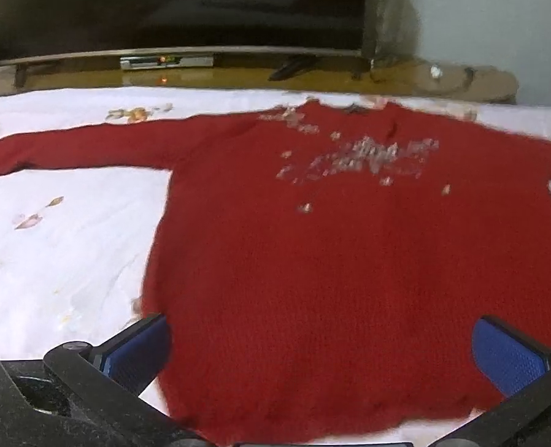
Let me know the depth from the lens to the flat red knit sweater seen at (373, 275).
Depth: 37.4 centimeters.
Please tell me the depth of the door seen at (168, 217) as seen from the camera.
I'd need a view that shows the door, and this one doesn't.
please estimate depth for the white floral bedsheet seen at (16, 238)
The white floral bedsheet seen at (16, 238) sits about 42.4 centimeters away.
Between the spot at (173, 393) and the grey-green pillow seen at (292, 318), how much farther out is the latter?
I can't spot any grey-green pillow.
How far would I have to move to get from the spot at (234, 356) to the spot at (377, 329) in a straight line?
That's roughly 10.4 centimeters.
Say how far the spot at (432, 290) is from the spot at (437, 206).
13.7 centimeters or so.
